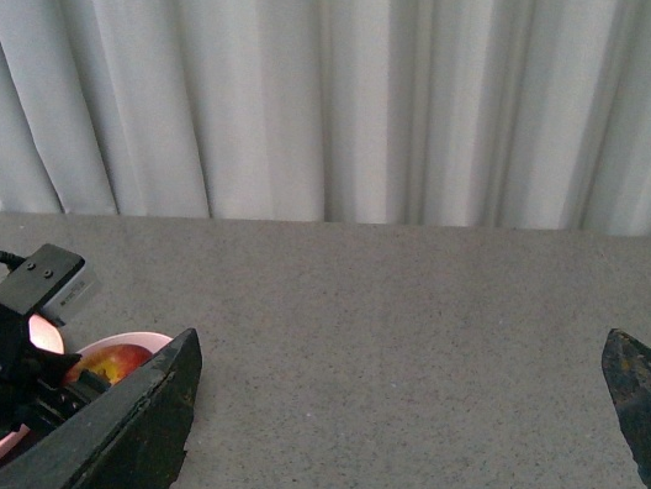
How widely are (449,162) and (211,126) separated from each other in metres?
0.34

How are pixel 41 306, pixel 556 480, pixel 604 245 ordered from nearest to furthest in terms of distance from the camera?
pixel 41 306 → pixel 556 480 → pixel 604 245

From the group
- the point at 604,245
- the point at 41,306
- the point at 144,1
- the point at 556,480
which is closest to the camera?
the point at 41,306

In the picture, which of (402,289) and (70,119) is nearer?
(402,289)

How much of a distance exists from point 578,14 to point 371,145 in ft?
0.99

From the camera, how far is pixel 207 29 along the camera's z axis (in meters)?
0.62

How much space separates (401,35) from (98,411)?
613 mm

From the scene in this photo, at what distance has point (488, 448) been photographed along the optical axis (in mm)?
406

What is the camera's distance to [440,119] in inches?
26.42

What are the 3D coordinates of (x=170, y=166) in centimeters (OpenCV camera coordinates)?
(-22.1, -11.3, 71.5)

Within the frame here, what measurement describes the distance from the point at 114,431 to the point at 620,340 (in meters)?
0.09

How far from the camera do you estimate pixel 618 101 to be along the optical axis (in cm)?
64.3

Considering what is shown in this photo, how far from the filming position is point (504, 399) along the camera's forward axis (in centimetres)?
44.9

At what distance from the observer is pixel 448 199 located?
0.73m

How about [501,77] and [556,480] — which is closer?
[556,480]

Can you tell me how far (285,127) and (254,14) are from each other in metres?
0.15

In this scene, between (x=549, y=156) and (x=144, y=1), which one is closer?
(x=144, y=1)

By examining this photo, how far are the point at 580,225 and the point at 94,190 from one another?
0.75 m

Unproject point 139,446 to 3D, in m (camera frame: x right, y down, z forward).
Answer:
(-0.029, 0.031, 0.078)

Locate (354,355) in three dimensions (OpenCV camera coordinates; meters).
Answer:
(0.030, 0.113, 0.505)

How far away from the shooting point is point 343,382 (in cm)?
47.5

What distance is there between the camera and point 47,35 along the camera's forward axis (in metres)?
0.63

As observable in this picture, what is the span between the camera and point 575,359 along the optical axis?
48.6 centimetres
